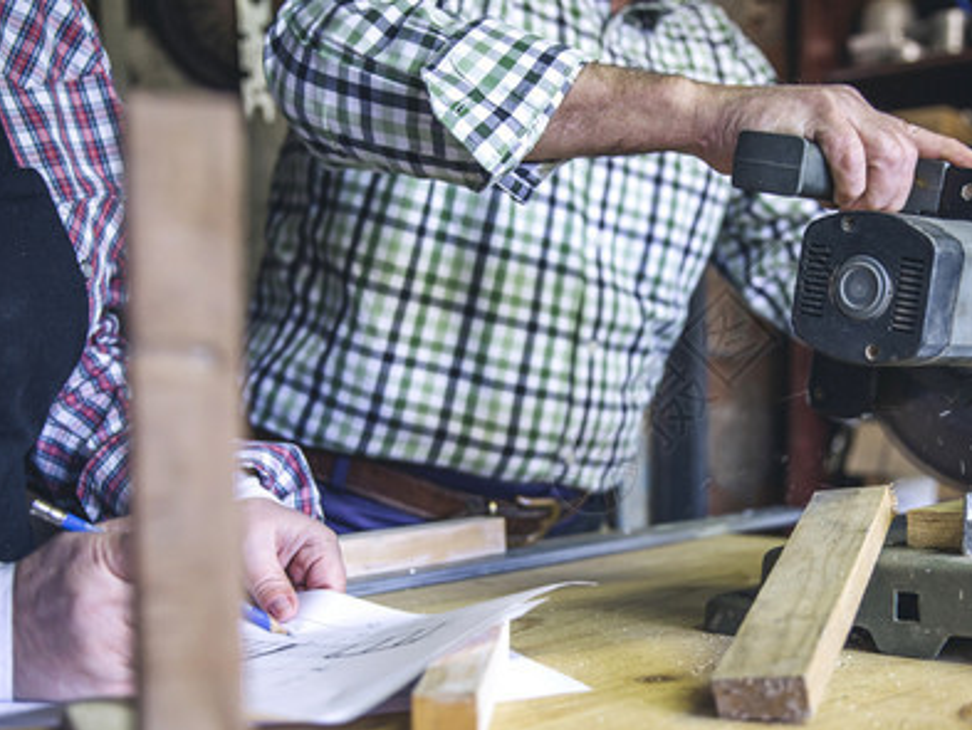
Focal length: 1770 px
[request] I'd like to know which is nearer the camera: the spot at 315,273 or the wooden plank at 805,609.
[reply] wooden plank at 805,609
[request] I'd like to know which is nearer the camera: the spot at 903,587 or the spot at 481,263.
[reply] spot at 903,587
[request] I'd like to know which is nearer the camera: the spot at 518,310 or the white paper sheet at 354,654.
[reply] white paper sheet at 354,654
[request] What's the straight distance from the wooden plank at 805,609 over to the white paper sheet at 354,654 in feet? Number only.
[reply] 0.9
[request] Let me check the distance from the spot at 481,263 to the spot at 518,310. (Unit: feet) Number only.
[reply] 0.2
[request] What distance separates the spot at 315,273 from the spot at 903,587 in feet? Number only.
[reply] 3.0
